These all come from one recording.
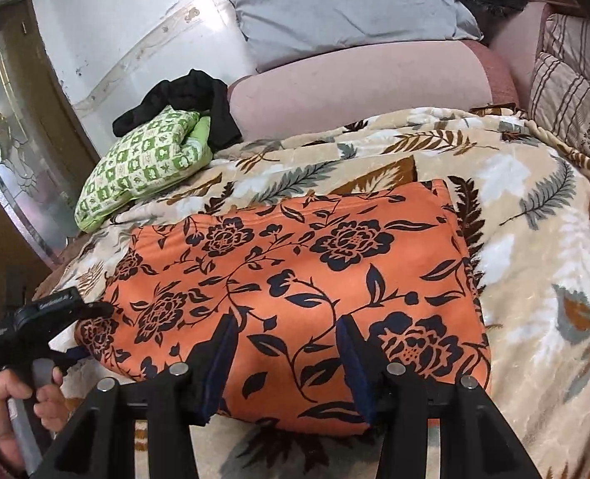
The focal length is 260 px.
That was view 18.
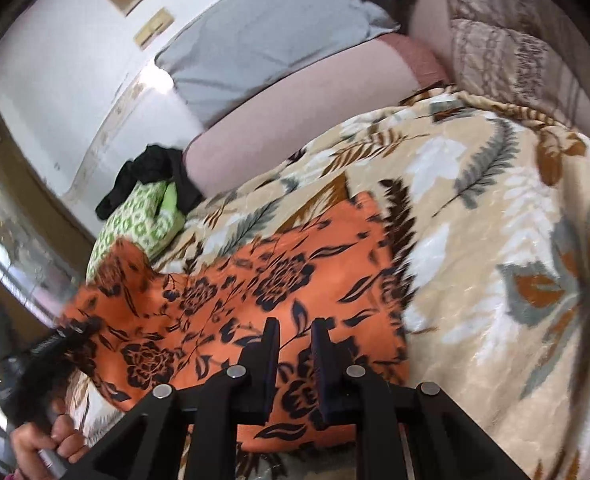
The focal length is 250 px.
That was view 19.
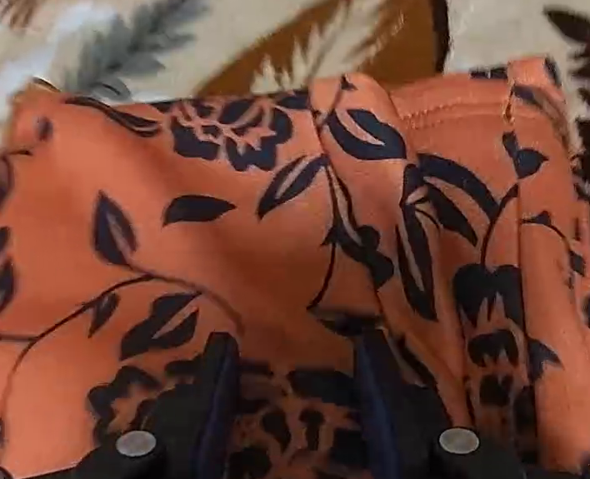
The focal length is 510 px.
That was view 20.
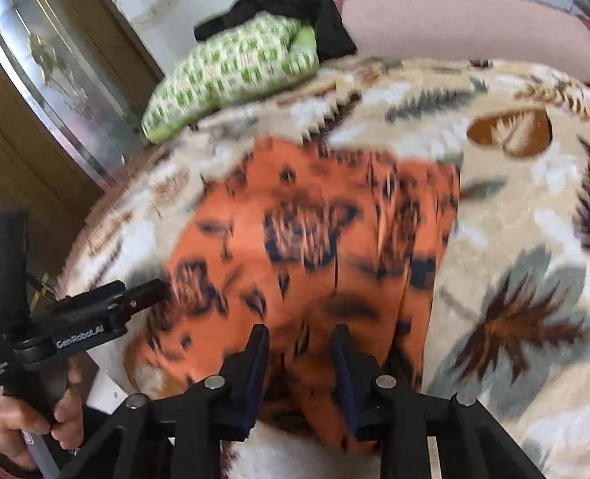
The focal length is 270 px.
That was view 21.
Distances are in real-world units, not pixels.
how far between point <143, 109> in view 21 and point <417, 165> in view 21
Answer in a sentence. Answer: I'd say 125.8cm.
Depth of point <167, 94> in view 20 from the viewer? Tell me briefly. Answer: Approximately 25.1cm.
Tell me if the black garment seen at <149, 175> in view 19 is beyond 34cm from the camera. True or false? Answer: True
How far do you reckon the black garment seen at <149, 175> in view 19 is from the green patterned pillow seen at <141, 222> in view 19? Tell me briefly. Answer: Somewhere around 19.2cm.
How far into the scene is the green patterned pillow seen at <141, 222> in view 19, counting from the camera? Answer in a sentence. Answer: The camera is 55.2cm from the green patterned pillow seen at <141, 222> in view 19.
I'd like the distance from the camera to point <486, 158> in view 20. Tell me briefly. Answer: Looks like 13.3cm.
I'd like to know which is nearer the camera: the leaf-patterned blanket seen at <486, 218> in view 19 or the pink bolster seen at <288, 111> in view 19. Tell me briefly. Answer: Going with the leaf-patterned blanket.
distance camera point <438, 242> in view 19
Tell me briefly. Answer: 20.1cm.
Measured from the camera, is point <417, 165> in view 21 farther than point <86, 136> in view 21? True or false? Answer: False
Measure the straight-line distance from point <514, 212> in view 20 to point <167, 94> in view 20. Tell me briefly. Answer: About 19.0cm apart.
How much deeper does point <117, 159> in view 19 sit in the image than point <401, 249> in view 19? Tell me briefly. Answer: Approximately 64.2cm.
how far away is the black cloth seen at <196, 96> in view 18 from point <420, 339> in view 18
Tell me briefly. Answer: Roughly 73.5cm.
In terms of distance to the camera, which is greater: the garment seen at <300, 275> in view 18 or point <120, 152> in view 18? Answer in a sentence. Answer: Point <120, 152> in view 18 is further.
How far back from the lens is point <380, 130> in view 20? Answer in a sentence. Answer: I'd estimate 14.3cm.
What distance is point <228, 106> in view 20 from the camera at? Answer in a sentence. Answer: Its depth is about 17.1cm.
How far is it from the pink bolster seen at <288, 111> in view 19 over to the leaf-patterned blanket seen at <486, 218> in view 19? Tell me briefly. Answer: Just about 47.0cm.
